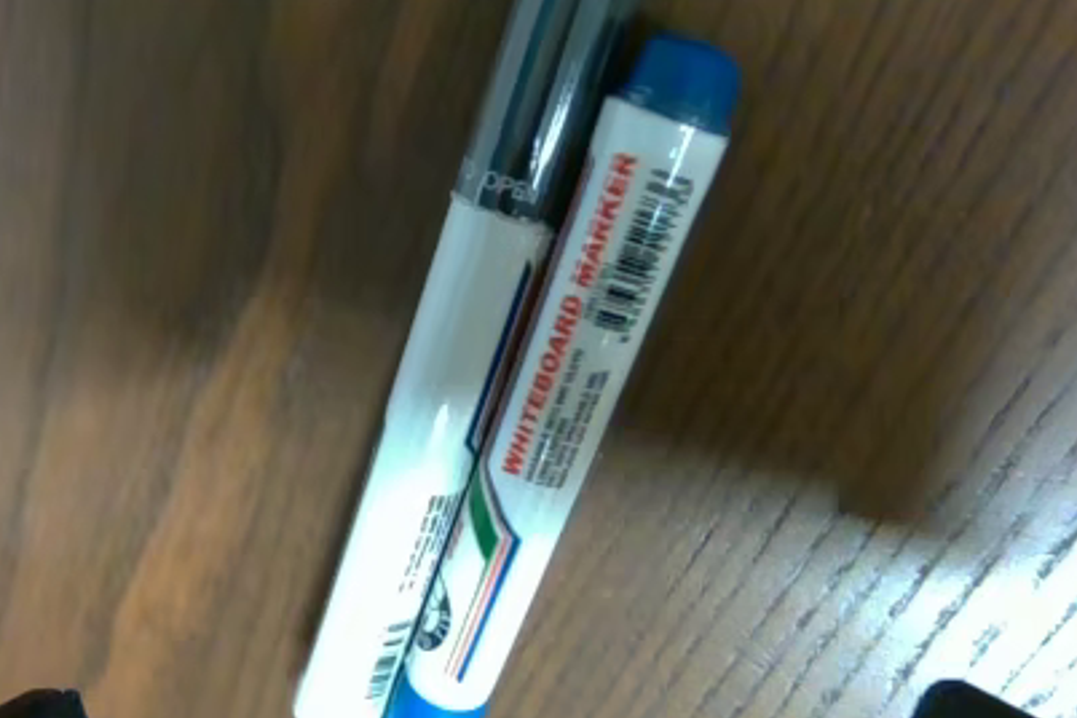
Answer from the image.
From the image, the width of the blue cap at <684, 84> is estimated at 1.2 centimeters.
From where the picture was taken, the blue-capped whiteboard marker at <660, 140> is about 10.4 centimeters away.
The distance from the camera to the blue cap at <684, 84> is 10.3 centimeters.
